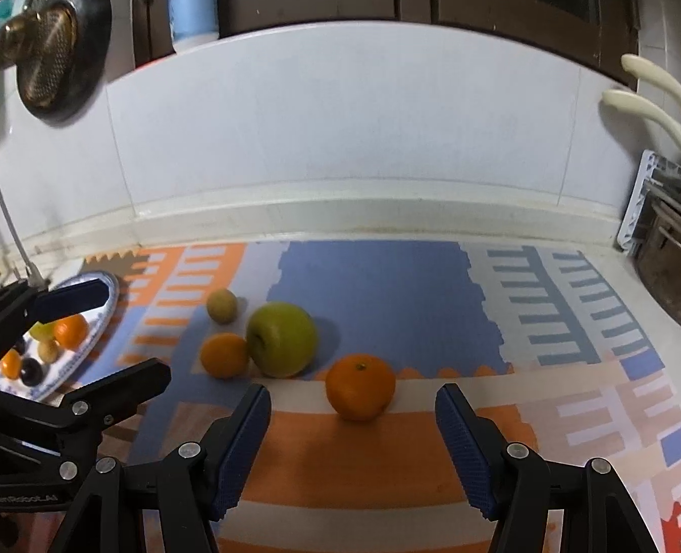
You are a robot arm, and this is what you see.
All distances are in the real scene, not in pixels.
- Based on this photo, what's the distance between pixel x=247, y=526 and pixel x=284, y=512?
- Estimated: 0.023 m.
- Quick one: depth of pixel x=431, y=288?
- It's roughly 0.272 m from the lens.
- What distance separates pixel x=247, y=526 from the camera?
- Approximately 0.118 m.
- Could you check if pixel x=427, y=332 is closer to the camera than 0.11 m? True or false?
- false
